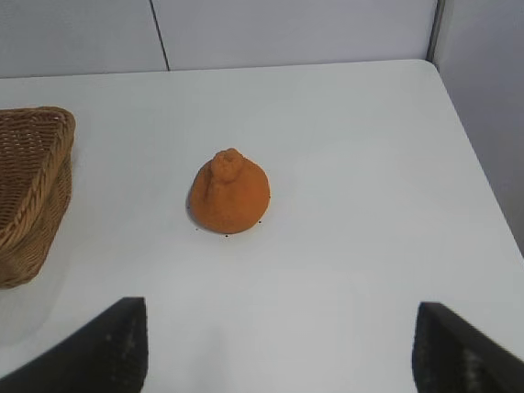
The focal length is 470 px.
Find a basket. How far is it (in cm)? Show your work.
Pixel: (27, 141)
Edge pixels: (29, 109), (29, 279)
Size in the image = 279 − 109 = 170 px
Actual size ≈ 17.3 cm
Distance = focal length × actual size / size in the image = 470 × 17.3 / 170 = 47.8 cm
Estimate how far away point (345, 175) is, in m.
0.528
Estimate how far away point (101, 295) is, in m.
0.428
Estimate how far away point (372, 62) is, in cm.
70.4
